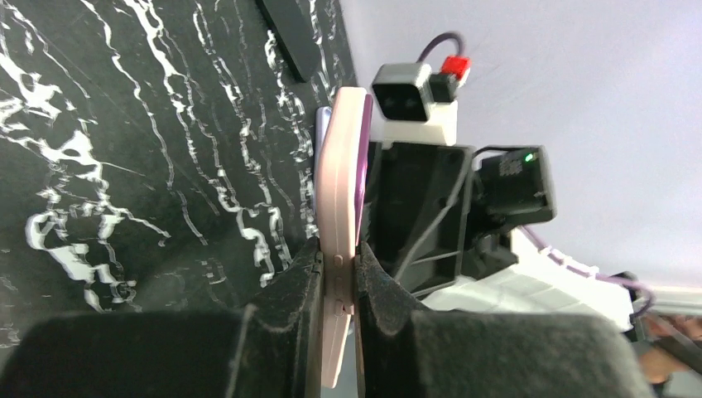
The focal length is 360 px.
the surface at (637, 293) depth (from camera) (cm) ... 42.5
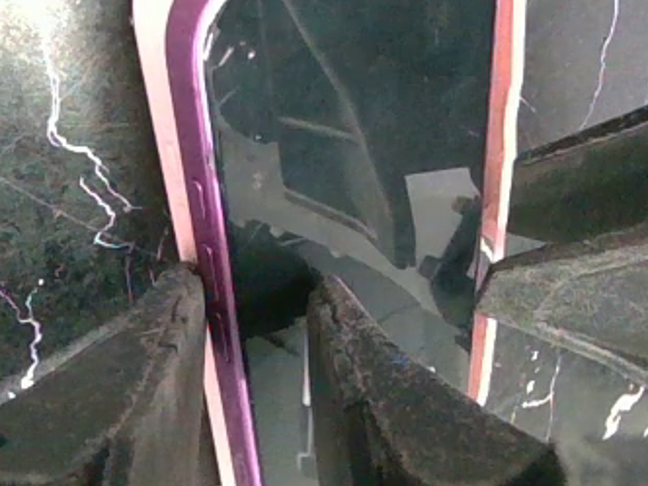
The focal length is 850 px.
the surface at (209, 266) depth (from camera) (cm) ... 13.5
